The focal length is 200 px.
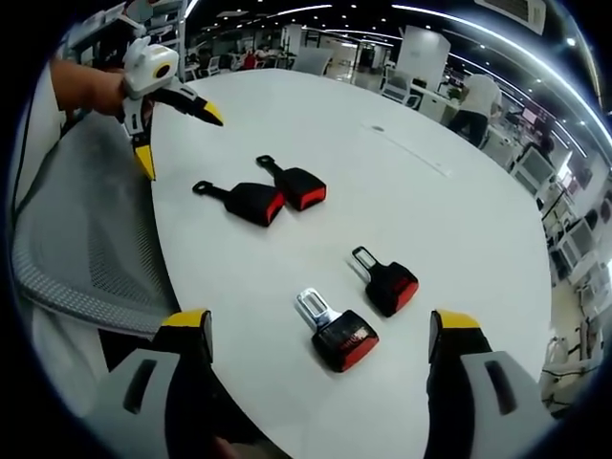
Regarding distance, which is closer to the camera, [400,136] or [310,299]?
[310,299]

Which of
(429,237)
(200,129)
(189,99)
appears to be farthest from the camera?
(200,129)

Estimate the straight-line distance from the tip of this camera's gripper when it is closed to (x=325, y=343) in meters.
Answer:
0.051

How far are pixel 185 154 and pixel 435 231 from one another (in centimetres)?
53.2

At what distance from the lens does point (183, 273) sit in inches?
7.89

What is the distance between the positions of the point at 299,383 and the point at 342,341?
5.8 centimetres

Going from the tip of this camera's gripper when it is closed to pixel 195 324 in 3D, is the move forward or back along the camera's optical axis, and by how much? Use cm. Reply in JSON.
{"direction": "back", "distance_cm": 5.5}

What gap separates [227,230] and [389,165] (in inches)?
15.24

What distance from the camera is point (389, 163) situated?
17.92 inches

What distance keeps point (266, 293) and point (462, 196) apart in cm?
52.8

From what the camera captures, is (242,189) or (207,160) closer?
(242,189)

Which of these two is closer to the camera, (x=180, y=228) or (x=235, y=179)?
(x=180, y=228)

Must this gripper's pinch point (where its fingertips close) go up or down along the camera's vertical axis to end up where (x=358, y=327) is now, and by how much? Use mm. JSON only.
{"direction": "down", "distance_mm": 27}

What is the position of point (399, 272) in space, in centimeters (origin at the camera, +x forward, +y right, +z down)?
(21.2, 9.9, 4.8)

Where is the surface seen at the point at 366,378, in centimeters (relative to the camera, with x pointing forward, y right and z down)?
(15.5, 5.4, 14.5)

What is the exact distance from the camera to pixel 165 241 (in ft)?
0.732

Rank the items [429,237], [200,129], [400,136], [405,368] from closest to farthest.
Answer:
[405,368], [429,237], [200,129], [400,136]

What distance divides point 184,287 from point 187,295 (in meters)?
0.012

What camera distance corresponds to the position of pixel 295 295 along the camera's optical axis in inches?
8.20

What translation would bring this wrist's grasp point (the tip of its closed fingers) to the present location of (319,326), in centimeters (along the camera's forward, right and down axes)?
(6.0, 0.4, 3.4)

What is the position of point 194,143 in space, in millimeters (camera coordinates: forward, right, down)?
(398, -282, -207)

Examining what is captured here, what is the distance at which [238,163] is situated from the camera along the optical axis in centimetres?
35.8

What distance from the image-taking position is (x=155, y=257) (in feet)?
0.671

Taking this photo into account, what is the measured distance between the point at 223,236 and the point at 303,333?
15.4cm

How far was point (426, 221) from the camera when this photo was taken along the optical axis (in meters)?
0.326

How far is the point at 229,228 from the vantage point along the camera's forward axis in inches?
10.05

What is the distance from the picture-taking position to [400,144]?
0.540 meters
